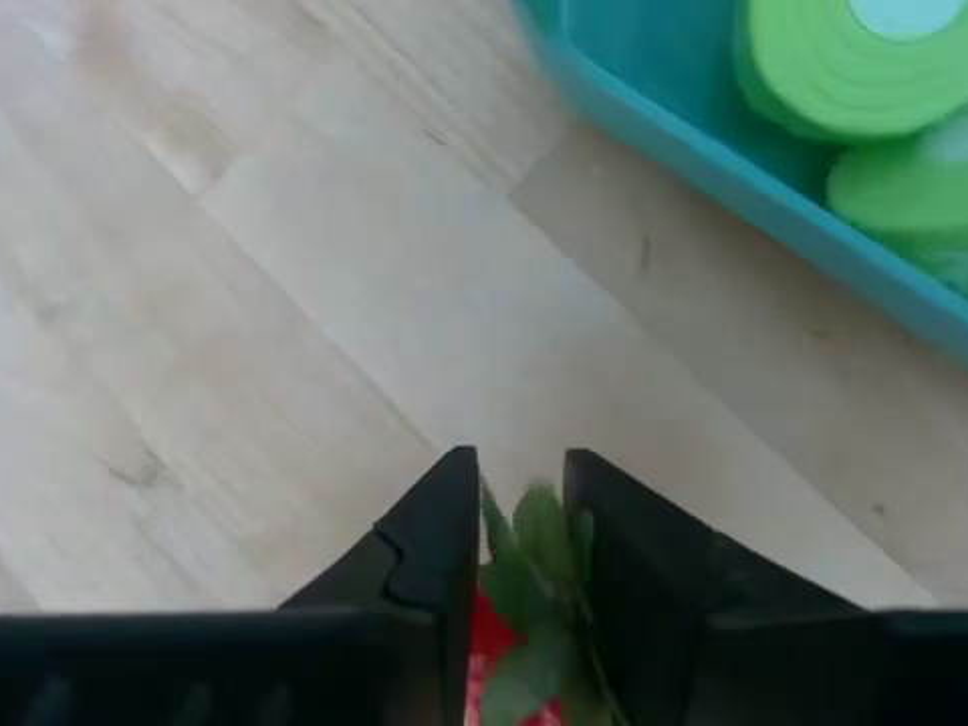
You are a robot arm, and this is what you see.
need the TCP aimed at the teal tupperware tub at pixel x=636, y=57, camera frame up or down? up
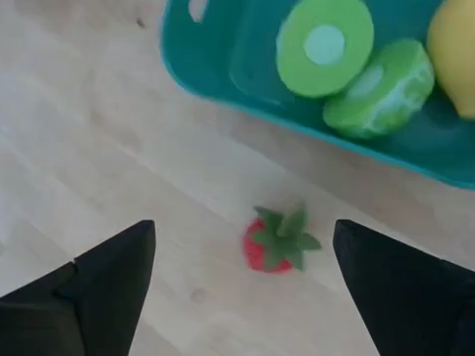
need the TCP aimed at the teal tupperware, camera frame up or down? up
